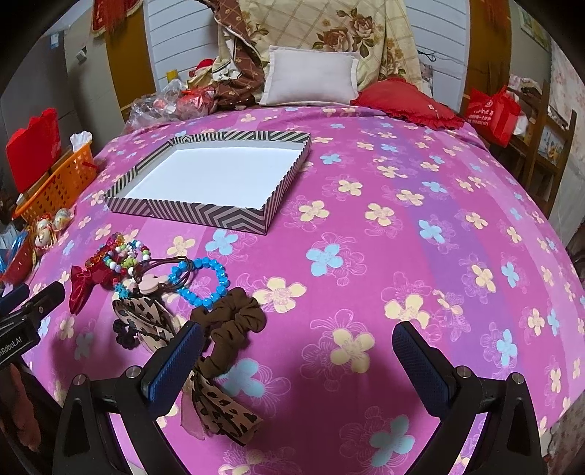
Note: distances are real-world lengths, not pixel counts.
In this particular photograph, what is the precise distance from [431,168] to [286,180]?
29.5cm

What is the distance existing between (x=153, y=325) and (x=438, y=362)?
187 mm

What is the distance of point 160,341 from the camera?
140 mm

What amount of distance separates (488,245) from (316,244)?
24.6 centimetres

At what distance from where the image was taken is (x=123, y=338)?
16.3 centimetres

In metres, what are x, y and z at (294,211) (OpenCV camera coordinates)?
(0.000, -0.059, 0.272)

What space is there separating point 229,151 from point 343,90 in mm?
668

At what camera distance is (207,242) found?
0.248m

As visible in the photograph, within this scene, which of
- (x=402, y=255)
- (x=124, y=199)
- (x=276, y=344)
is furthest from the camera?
(x=124, y=199)

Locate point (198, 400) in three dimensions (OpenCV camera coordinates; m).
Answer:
(-0.066, 0.097, 0.124)

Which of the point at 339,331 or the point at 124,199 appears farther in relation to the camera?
the point at 124,199

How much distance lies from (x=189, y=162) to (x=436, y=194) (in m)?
0.453

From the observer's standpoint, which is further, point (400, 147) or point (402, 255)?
point (400, 147)

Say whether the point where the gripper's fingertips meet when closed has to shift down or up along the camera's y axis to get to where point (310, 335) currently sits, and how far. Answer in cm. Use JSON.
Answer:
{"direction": "down", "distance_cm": 2.5}

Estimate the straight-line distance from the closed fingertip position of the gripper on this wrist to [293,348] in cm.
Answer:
5.3

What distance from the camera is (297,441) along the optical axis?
122 mm

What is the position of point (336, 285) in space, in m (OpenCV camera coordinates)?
(0.039, 0.024, 0.205)

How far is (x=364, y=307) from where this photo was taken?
0.189m

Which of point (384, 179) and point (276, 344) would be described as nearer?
point (276, 344)

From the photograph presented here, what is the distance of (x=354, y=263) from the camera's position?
0.219 meters

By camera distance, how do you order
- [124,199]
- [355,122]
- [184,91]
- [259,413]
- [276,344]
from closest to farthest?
[259,413], [276,344], [124,199], [355,122], [184,91]

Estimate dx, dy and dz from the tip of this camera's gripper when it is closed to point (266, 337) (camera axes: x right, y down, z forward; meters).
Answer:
(-0.024, 0.027, 0.047)

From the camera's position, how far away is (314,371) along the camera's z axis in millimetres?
157

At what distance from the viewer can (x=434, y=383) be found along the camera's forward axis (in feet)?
0.203

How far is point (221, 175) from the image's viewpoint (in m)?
0.336

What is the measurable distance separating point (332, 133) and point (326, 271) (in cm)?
38.2

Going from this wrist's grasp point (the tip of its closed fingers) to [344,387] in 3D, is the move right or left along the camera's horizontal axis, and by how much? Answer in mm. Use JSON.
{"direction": "right", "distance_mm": 36}
